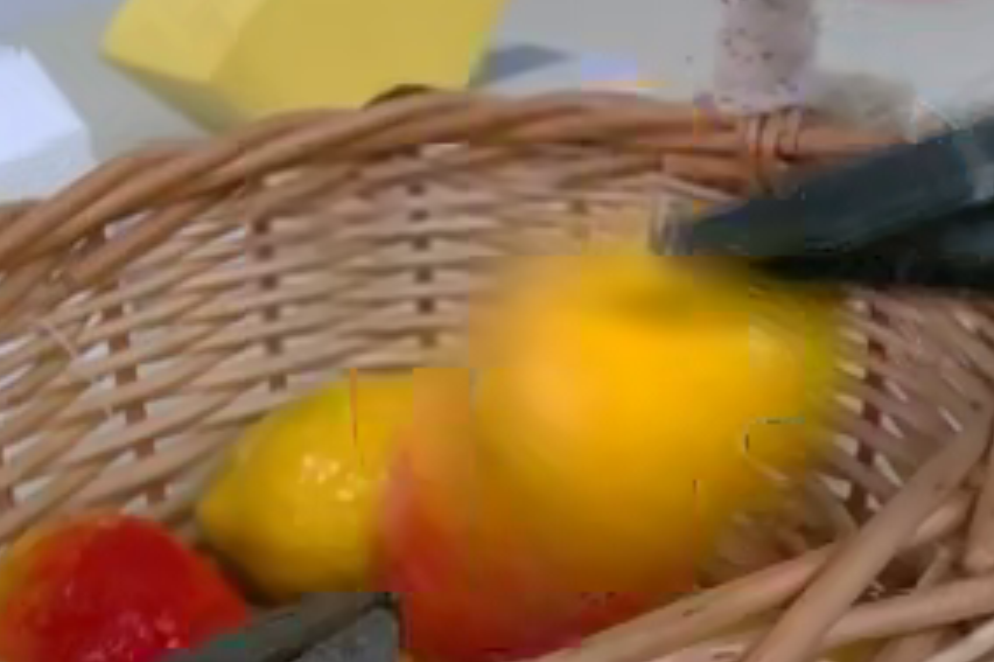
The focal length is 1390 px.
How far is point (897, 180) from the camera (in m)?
0.131
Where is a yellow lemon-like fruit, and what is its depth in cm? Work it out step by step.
Position in the image: (292, 502)
Opposite edges: (265, 590), (359, 375)
Size in pixels = sqrt((359 - 265)^2 + (590 - 375)^2) = 235 px
Physical size: about 4.7 cm
Distance from the camera = focal length * physical size / size in pixels = 1390 * 4.7 / 235 = 27.8 cm
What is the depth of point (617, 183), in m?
0.282
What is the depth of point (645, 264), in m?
0.173
